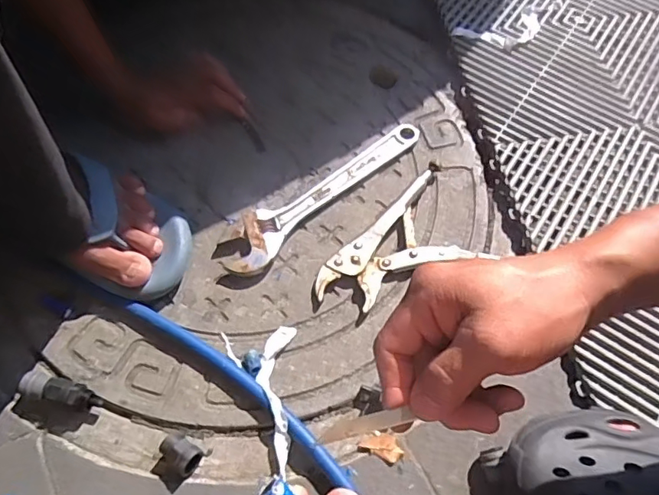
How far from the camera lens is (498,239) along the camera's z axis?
630mm

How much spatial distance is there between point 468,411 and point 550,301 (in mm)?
76

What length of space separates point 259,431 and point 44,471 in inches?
7.93

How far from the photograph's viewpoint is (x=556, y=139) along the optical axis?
67.9 cm

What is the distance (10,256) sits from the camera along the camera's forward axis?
1.799 feet

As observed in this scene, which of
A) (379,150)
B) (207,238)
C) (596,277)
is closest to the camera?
(596,277)

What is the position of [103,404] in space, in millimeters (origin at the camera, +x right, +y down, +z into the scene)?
(-223, 155, 519)

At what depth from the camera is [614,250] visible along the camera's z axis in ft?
0.95

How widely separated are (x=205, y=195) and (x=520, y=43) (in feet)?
1.62

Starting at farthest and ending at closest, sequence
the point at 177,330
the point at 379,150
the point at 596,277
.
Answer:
the point at 379,150
the point at 177,330
the point at 596,277

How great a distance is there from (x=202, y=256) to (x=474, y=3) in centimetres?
56.4

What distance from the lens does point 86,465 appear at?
1.626 feet

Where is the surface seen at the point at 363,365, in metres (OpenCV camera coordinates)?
(0.036, 0.122, 0.542)

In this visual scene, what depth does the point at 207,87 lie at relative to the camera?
0.68 meters

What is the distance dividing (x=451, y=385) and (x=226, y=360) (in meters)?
0.31

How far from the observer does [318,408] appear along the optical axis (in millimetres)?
521

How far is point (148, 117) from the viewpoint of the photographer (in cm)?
67.0

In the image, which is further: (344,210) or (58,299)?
(344,210)

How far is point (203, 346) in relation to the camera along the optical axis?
21.19 inches

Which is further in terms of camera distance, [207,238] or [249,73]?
[249,73]

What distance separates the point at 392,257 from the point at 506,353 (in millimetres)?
329

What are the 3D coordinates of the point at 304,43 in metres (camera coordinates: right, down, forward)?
(-0.037, -0.303, 0.779)
